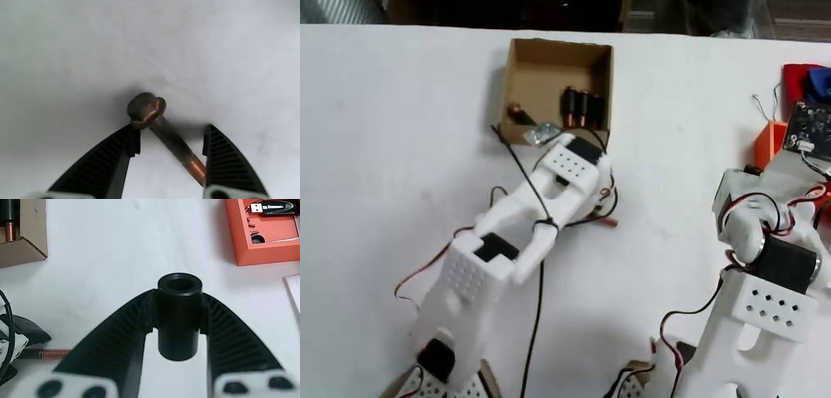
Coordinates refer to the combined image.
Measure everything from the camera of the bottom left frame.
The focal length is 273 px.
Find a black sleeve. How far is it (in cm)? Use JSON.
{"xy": [179, 315], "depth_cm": 12.1}
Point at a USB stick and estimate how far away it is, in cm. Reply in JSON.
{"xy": [275, 207], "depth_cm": 32.5}
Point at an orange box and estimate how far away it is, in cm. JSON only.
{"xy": [280, 245], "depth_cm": 26.8}
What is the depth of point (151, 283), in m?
0.300
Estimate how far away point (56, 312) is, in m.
0.287
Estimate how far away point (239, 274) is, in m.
0.306
